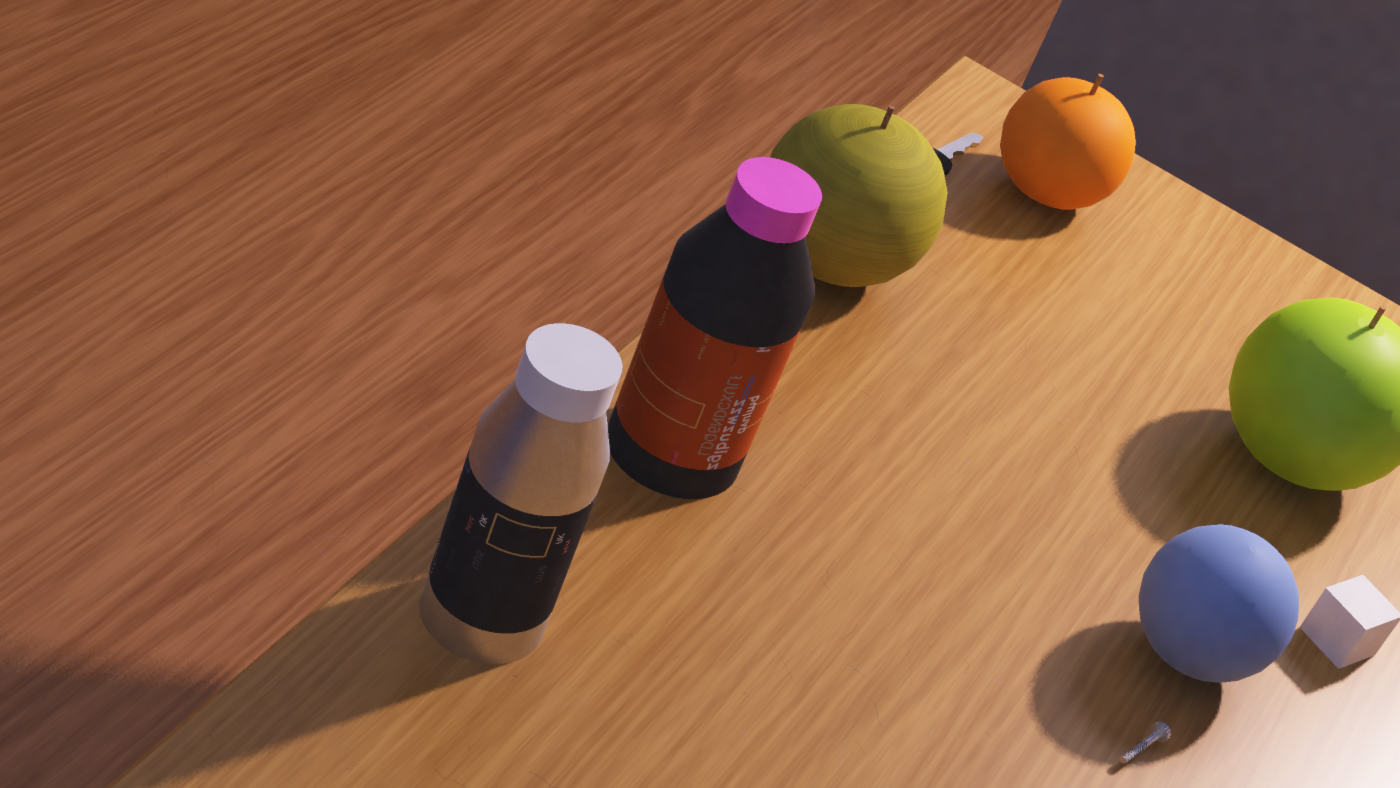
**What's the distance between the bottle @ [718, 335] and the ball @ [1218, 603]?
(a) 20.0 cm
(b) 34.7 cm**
a

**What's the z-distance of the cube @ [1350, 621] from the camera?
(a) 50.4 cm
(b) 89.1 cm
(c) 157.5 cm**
b

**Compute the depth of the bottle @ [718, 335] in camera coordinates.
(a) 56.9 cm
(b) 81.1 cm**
b

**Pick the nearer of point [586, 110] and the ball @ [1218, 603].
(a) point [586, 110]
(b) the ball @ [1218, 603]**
b

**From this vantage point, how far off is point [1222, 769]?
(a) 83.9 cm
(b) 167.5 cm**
a

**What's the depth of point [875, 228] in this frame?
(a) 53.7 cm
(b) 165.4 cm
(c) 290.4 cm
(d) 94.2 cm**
d

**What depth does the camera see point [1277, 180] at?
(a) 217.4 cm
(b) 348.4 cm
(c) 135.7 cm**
c

